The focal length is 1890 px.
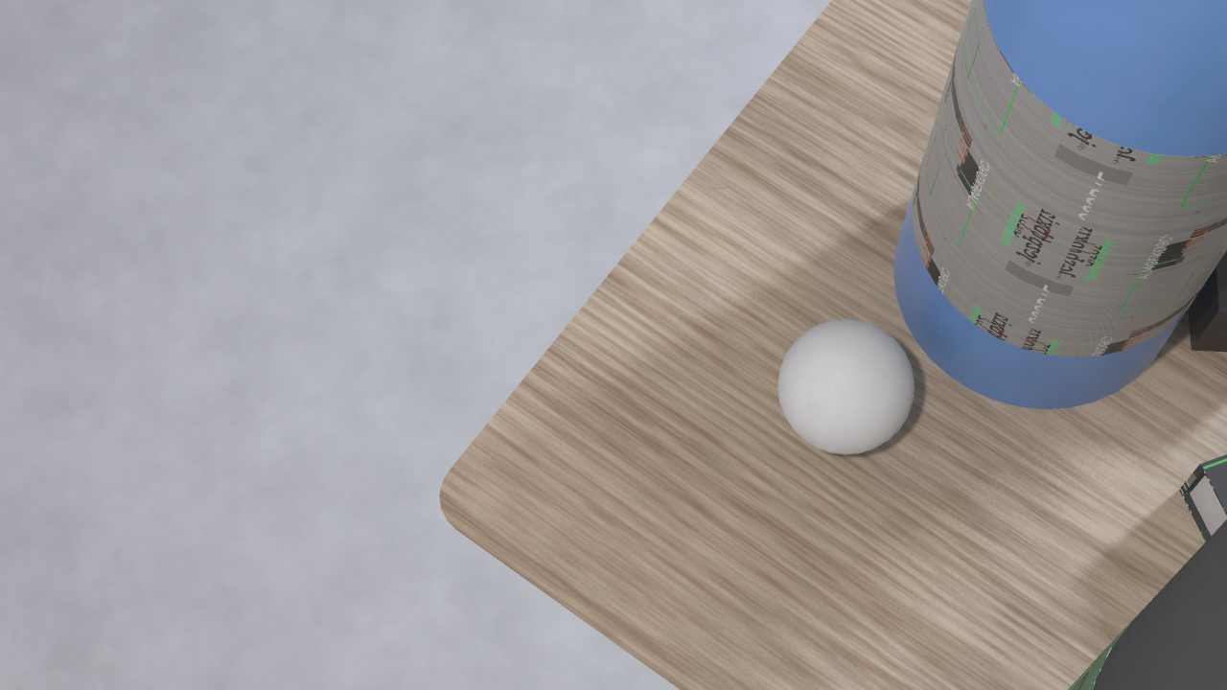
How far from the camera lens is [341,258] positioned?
5.163 ft

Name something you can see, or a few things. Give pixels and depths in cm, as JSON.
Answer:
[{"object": "ball", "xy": [845, 386], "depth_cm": 53.6}]

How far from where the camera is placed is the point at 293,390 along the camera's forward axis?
5.006ft

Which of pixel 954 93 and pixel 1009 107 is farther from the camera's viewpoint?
pixel 954 93

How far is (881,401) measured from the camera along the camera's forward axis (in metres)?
0.538

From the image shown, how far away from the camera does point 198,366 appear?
1534mm

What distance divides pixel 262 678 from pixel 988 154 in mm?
1064

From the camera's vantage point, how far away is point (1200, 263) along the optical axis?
1.627 ft

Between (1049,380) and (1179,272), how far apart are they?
70mm

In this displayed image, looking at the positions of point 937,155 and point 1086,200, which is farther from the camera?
point 937,155

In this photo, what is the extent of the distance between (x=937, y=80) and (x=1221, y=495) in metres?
0.167

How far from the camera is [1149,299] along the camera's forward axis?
1.662 ft

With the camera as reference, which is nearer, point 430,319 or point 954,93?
point 954,93

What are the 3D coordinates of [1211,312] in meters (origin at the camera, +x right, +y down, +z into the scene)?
(0.178, -0.010, 0.563)

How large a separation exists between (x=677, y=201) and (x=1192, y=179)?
197 mm

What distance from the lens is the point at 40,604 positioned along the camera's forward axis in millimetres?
1454

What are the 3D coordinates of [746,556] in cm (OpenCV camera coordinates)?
(3.9, 6.2, 55.6)

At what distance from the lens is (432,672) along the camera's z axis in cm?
143.3
